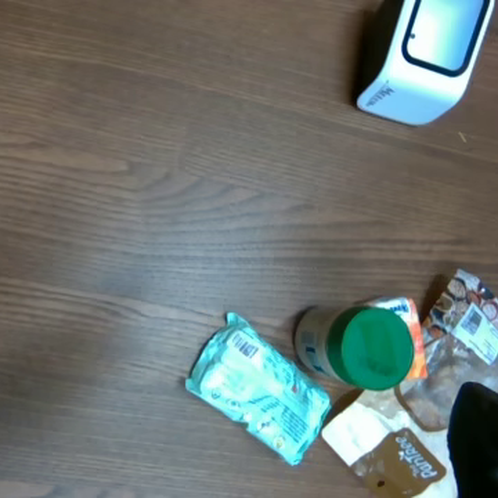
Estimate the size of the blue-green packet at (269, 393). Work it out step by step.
Real span ~ 12.1 cm
Opposite edges: (206, 347), (319, 430)
Span in the image = sqrt((319 - 206)**2 + (430 - 347)**2) = 140 px
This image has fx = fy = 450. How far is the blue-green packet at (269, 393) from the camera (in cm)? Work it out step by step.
Depth = focal length * real span / span in the image = 450 * 12.1 / 140 = 38.9 cm
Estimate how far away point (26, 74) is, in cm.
40.3
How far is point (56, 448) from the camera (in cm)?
37.5
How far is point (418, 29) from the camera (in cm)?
40.9
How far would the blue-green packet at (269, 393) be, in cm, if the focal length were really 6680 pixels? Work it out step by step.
Depth = focal length * real span / span in the image = 6680 * 12.1 / 140 = 577.3 cm
